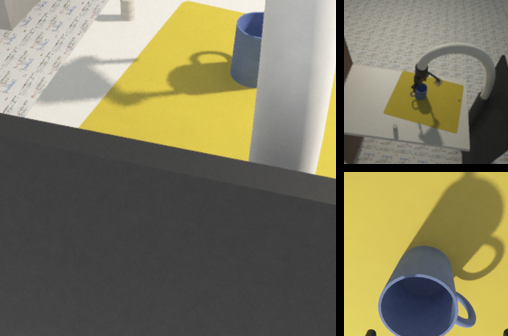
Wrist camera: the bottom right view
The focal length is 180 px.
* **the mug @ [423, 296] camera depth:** 11.2 inches
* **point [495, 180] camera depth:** 9.1 inches
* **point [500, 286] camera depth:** 10.9 inches
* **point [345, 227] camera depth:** 10.4 inches
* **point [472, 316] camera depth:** 8.8 inches
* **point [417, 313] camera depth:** 9.6 inches
